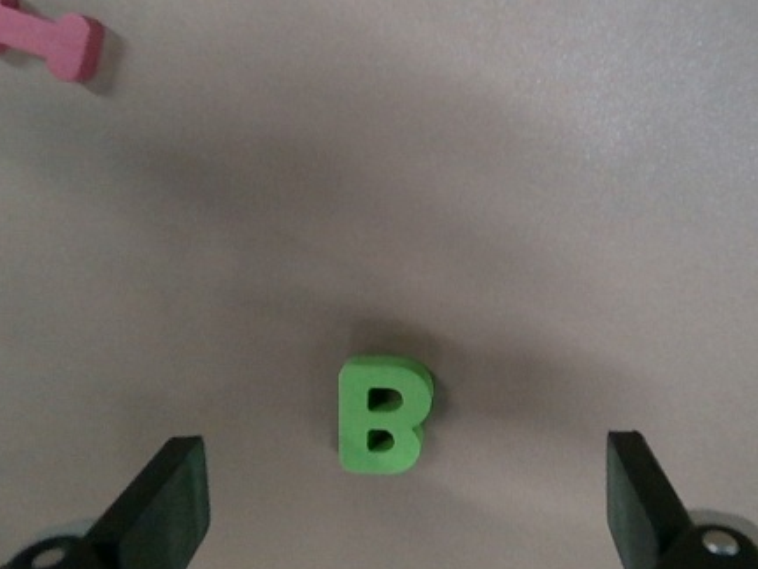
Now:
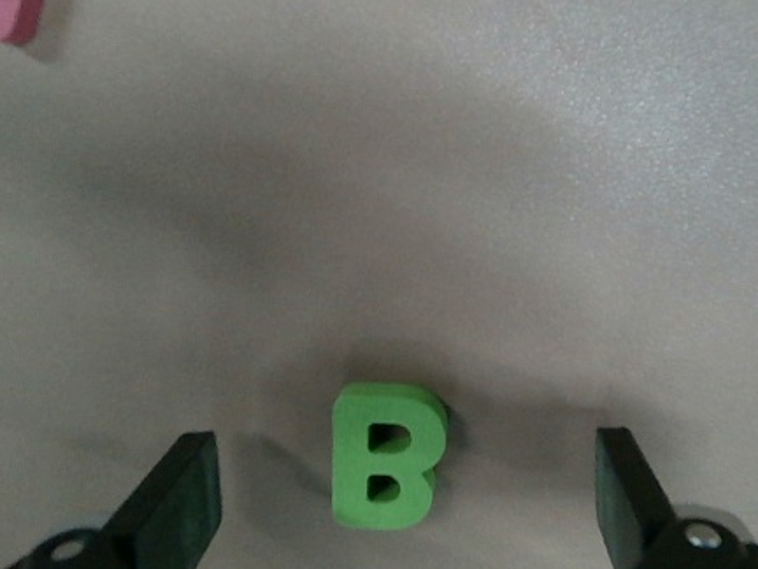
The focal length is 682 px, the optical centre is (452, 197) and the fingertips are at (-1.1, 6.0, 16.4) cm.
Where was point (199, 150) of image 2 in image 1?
[228, 161]
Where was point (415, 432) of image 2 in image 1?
[406, 394]
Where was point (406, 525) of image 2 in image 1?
[400, 470]
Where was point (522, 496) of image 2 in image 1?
[496, 444]
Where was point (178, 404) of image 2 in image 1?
[210, 369]
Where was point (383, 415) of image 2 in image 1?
[379, 381]
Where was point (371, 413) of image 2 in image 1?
[369, 380]
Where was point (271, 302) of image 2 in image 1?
[288, 282]
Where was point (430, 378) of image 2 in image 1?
[423, 342]
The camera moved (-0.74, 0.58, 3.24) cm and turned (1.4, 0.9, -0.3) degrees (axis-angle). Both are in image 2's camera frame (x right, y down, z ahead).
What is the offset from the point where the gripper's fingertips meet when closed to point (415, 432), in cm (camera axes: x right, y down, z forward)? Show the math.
Match in image 1: (406, 394)
Lens distortion: small
Without the rotation = (406, 394) rotated by (-1.4, -0.9, 0.3) degrees = (394, 412)
Parallax in x = 394 - 415 = -21 px
Pixels from centre = 394 - 452 = -58 px
Depth = (focal length × move right - pixels from centre × move ahead) / parallax = (682 × (-0.74) - (-58) × 3.24) / (-21) = (-504.68 - (-187.92)) / (-21) = -316.76 / (-21) = 15.1 cm
Right of the camera = (x - centre x) × depth / focal length = (415 - 452) × 15.1 / 682 = -0.8 cm
Down from the camera = (y - centre y) × depth / focal length = (432 - 197) × 15.1 / 682 = 5.2 cm
From the fingertips = (right, down, depth) - fingertips = (-0.8, 5.2, 15.1) - (-1.1, 6.0, 16.4) = (0.3, -0.8, -1.3) cm
Is that point where the fingertips would close? yes
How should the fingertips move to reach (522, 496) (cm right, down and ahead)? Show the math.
Match in image 1: (496, 444)
Lens distortion: small
Without the rotation = (496, 444) rotated by (-1.4, -0.9, 0.3) degrees = (484, 463)
Parallax in x = 484 - 522 = -38 px
Pixels from centre = 484 - 452 = 32 px
Depth = (focal length × move right - pixels from centre × move ahead) / parallax = (682 × (-0.74) - 32 × 3.24) / (-38) = (-504.68 - 103.68) / (-38) = -608.36 / (-38) = 16.0 cm
Right of the camera = (x - centre x) × depth / focal length = (522 - 452) × 16.0 / 682 = 1.6 cm
Down from the camera = (y - centre y) × depth / focal length = (496 - 197) × 16.0 / 682 = 7.0 cm
From the fingertips = (right, down, depth) - fingertips = (1.6, 7.0, 16.0) - (-1.1, 6.0, 16.4) = (2.7, 1.0, -0.4) cm
Is that point where the fingertips would close? maybe
